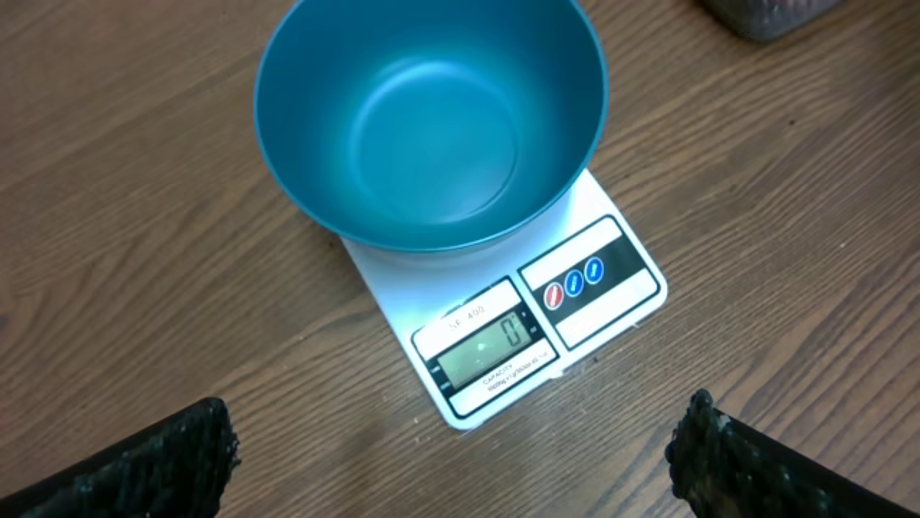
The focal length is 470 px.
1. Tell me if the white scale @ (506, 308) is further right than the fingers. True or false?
true
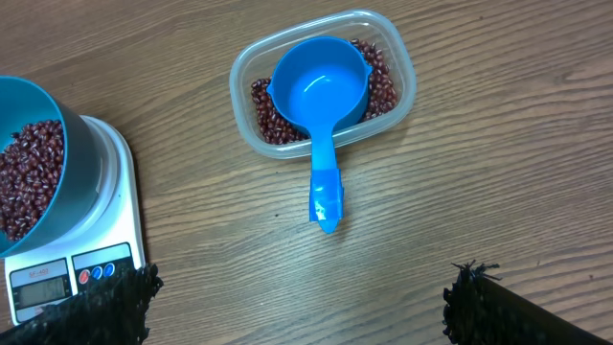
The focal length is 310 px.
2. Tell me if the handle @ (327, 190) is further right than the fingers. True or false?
true
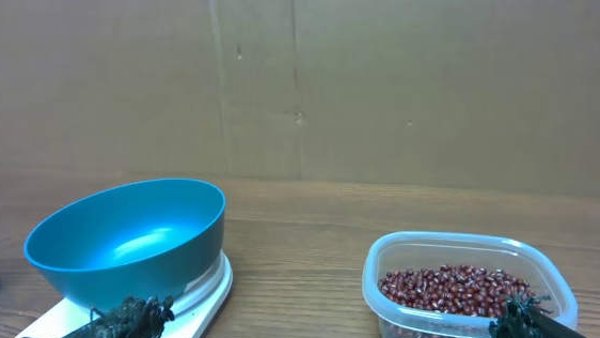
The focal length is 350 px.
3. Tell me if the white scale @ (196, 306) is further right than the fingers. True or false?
false
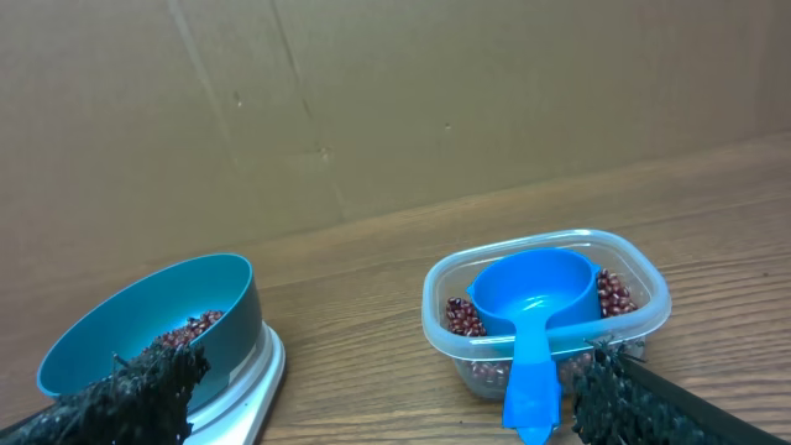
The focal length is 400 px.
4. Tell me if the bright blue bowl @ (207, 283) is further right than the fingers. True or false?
false
